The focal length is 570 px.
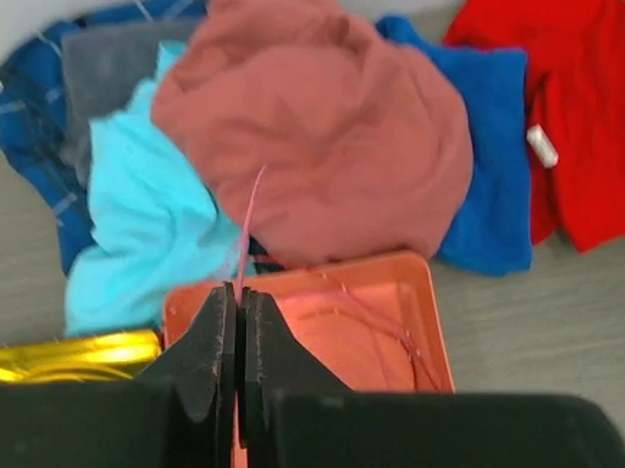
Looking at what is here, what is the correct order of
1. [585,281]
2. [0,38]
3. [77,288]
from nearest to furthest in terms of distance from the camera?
[77,288] → [585,281] → [0,38]

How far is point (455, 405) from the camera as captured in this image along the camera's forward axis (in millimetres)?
35

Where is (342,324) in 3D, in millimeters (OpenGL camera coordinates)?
(21, -68, -427)

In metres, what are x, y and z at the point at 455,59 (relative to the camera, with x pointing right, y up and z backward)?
(0.105, 0.129, -0.431)

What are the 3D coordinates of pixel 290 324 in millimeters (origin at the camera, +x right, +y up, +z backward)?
(-5, -19, -116)

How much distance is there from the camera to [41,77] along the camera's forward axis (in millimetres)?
455

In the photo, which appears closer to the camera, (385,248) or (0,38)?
(385,248)

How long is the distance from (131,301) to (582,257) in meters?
0.331

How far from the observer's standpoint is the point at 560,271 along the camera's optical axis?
434mm

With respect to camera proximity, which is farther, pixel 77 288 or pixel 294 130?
pixel 77 288

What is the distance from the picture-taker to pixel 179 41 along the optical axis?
1.430 ft

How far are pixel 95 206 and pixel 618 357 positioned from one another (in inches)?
15.36

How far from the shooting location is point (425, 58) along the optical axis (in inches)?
16.56

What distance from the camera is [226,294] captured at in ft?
0.456

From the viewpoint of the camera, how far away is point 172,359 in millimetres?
94

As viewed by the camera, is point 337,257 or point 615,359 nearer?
point 337,257

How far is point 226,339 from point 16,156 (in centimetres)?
42.2

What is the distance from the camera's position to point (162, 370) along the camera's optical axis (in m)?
0.089

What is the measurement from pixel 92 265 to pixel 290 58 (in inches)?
7.97

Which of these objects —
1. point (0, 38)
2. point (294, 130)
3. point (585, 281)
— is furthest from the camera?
point (0, 38)

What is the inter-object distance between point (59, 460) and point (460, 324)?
41.3 centimetres

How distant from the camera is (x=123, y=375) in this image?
37.9cm

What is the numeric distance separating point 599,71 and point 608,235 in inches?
4.86
